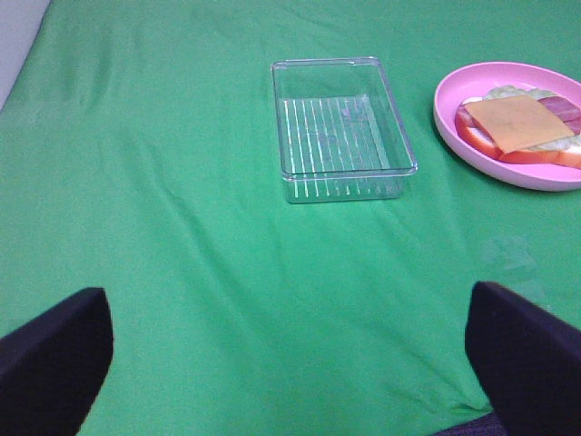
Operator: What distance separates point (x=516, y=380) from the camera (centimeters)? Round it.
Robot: Point (x=516, y=380) sits about 10 cm away.
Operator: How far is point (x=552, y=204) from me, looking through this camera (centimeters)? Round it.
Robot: Close to 47 cm.
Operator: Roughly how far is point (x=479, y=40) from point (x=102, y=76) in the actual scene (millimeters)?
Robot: My estimate is 540 mm.
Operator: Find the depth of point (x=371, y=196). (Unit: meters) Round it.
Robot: Roughly 0.47 m.
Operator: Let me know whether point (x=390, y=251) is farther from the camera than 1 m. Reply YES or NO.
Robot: NO
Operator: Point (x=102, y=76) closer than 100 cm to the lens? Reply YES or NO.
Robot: YES
